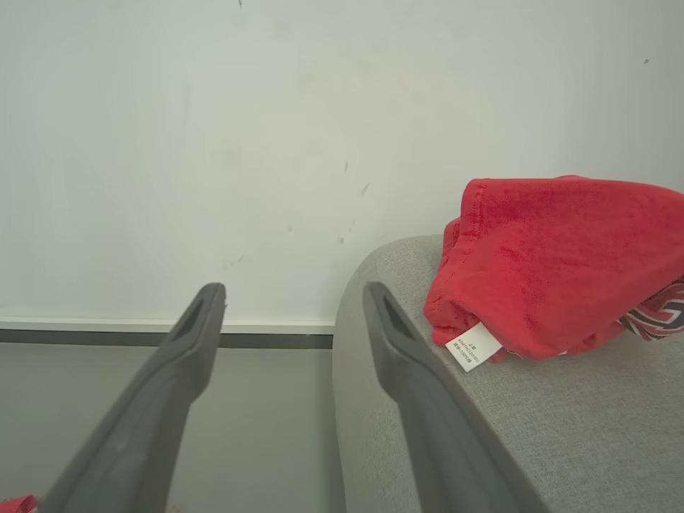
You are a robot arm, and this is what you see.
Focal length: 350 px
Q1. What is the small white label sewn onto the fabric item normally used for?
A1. It normally gives information about the fabric item, such as its material or how to wash it.

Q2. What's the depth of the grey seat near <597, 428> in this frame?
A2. Around 208 mm.

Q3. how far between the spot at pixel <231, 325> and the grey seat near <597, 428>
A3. Around 593 mm.

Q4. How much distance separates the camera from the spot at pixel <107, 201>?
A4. Around 539 mm.

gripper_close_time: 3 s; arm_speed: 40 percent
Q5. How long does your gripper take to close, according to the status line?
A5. My gripper takes 3 seconds to close.

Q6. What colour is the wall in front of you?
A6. The wall is white, with a few small dark marks.

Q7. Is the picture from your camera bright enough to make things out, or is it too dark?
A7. It is bright enough to make things out clearly.

